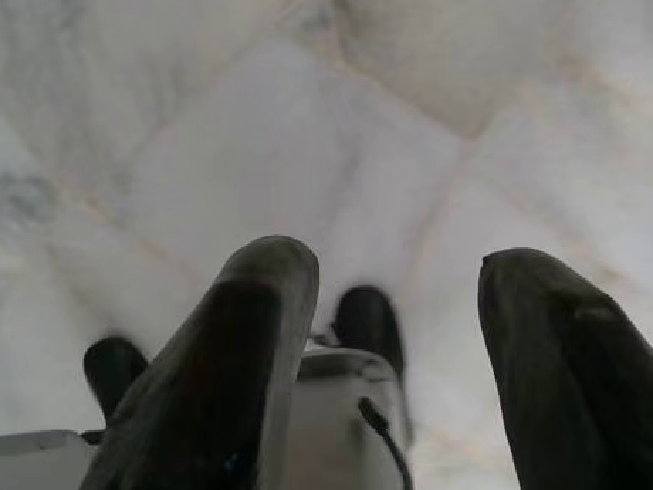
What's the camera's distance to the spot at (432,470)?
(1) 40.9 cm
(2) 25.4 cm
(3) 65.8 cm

(3) 65.8 cm

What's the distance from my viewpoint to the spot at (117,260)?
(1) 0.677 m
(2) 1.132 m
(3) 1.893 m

(1) 0.677 m

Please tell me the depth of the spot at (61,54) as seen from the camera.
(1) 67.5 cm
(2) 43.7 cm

(1) 67.5 cm

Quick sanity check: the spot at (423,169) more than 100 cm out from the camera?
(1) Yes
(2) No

(2) No

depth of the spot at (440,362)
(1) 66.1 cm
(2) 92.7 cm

(1) 66.1 cm

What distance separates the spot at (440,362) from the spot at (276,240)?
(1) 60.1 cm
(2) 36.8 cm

(1) 60.1 cm

